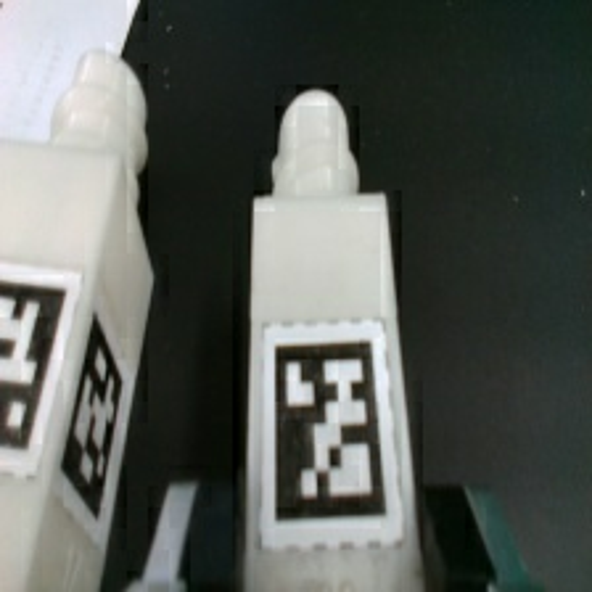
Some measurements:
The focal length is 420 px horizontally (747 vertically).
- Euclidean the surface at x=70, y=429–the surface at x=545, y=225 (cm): 13.6
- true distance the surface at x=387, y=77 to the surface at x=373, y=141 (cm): 1.9
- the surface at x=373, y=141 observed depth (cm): 14.2
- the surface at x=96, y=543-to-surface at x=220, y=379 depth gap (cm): 2.1
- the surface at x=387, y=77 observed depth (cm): 15.2
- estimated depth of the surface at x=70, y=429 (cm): 7.9
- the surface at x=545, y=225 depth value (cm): 13.4
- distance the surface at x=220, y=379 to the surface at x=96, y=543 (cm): 3.6
